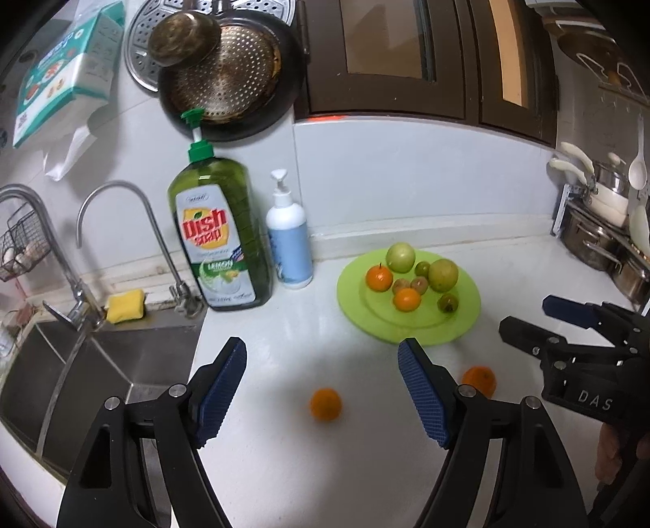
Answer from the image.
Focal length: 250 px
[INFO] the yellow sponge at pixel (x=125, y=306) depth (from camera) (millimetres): 383
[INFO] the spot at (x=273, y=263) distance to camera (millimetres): 410
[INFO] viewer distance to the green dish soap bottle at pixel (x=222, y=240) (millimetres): 298
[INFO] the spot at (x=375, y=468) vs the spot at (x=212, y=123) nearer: spot at (x=375, y=468)
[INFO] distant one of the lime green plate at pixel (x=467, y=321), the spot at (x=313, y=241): spot at (x=313, y=241)
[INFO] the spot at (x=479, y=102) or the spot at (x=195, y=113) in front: spot at (x=195, y=113)
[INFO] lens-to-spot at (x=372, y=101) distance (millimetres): 381
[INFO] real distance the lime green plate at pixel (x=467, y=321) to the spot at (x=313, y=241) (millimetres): 294
